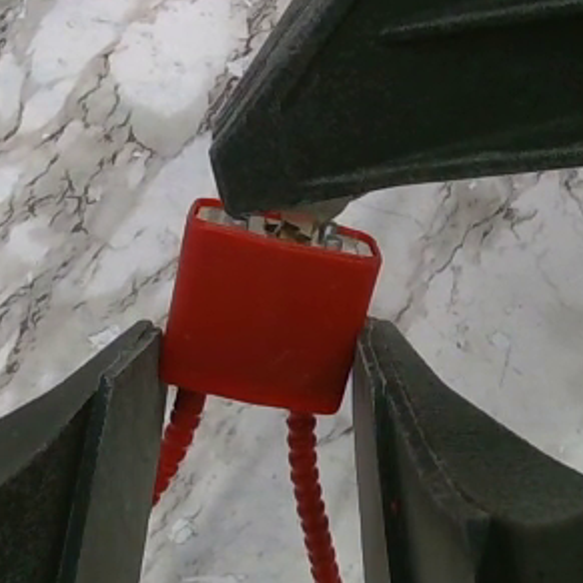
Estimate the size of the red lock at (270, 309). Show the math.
Real size: about 3.1 cm
Edge pixels: (174, 289), (359, 329)
Apparent size = sqrt((359 - 174)^2 + (329 - 289)^2) = 189 px
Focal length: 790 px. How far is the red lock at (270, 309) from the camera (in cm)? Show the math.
Distance = focal length * real size / apparent size = 790 * 3.1 / 189 = 13.0 cm
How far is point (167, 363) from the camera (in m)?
0.13
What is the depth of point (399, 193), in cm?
30.7
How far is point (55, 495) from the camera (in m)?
0.08
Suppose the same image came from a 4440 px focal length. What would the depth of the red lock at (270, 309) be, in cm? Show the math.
Distance = focal length * real size / apparent size = 4440 * 3.1 / 189 = 72.8 cm
